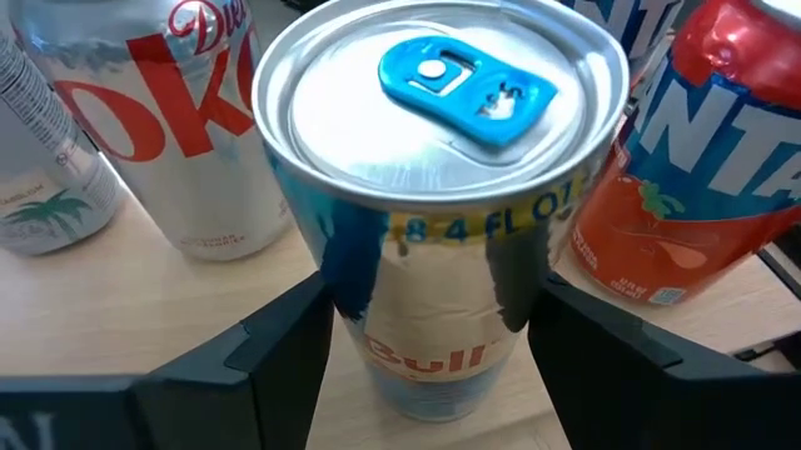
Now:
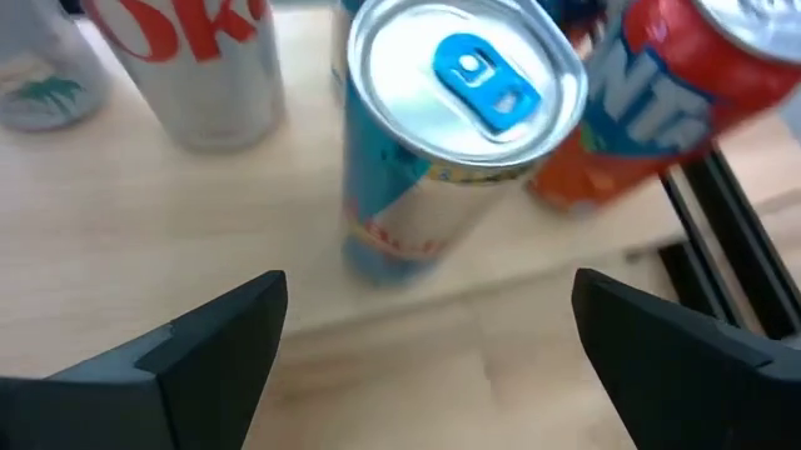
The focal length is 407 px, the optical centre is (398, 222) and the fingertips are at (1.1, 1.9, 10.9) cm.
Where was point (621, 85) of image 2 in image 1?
[687, 129]
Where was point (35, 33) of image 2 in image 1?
[41, 152]
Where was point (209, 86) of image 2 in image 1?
[206, 185]
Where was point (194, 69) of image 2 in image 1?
[186, 166]
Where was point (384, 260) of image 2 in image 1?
[415, 391]
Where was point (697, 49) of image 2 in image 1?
[790, 63]
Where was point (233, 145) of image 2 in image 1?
[241, 252]
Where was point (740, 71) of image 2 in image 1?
out of view
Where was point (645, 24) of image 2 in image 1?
[702, 51]
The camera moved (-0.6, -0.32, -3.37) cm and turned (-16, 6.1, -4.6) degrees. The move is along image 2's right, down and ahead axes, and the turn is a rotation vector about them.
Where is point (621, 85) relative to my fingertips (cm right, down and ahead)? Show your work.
Same point in image 1: (687, 129)
Lens distortion: small
Corrected for the turn = (687, 129) rotated by (16, -6.1, 4.6) degrees = (661, 33)
Disparity in y = 33 - 85 = -52 px
Pixels from centre = 33 - 222 = -189 px
Depth = (focal length * move down - pixels from centre * move ahead) / disparity = (407 * (-0.32) - (-189) * (-3.37)) / (-52) = (-130.24 - 636.93) / (-52) = -767.17 / (-52) = 14.8 cm
Right of the camera = (x - centre x) * depth / focal length = (621 - 398) * 14.8 / 407 = 8.1 cm
Down from the camera = (y - centre y) * depth / focal length = (85 - 222) * 14.8 / 407 = -5.0 cm
From the fingertips = (right, down, depth) - fingertips = (8.1, -5.0, 14.8) - (1.1, 1.9, 10.9) = (7.0, -6.9, 3.9) cm
If I closed now, would that point be between the fingertips? no
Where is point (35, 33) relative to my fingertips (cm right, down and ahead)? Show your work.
Same point in image 1: (41, 152)
Lens distortion: small
Corrected for the turn = (41, 152) rotated by (16, -6.1, 4.6) degrees = (-79, -30)
Disparity in x = -79 - 35 = -114 px
Pixels from centre = -79 - 398 = -477 px
Depth = (focal length * move right - pixels from centre * move ahead) / disparity = (407 * (-0.6) - (-477) * (-3.37)) / (-114) = (-244.2 - 1607.49) / (-114) = -1851.69 / (-114) = 16.2 cm
Right of the camera: about -14.6 cm
Down from the camera: about -7.7 cm
From the fingertips = (right, down, depth) - fingertips = (-14.6, -7.7, 16.2) - (1.1, 1.9, 10.9) = (-15.7, -9.6, 5.3) cm
If I closed now, would that point be between the fingertips? no
